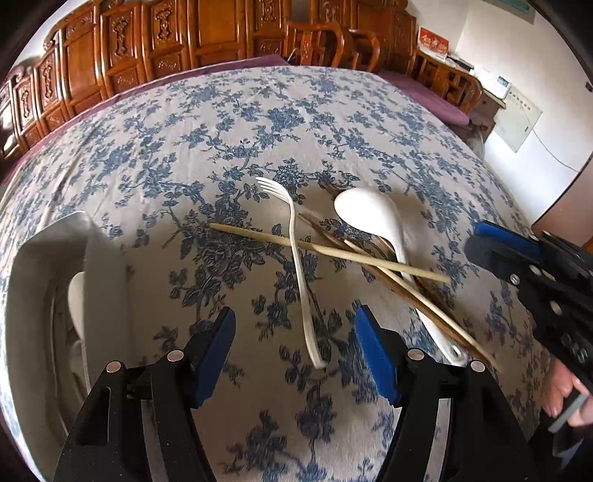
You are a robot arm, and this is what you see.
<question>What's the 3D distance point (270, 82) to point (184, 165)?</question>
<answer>Estimated: 273 millimeters.</answer>
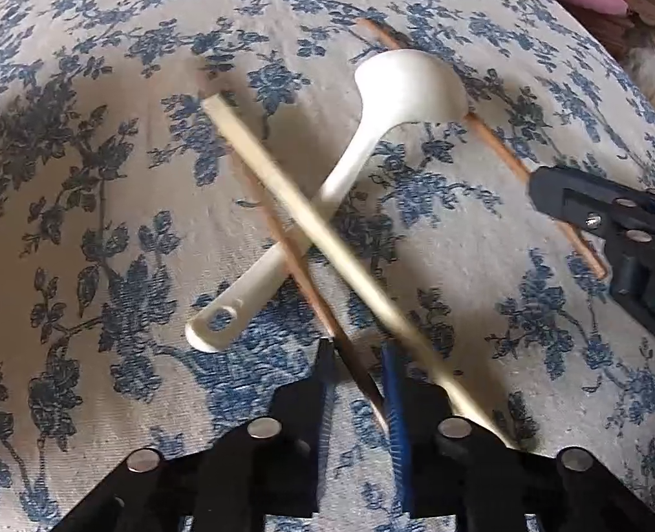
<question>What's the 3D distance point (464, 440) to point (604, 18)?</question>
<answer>Estimated: 1134 millimeters.</answer>
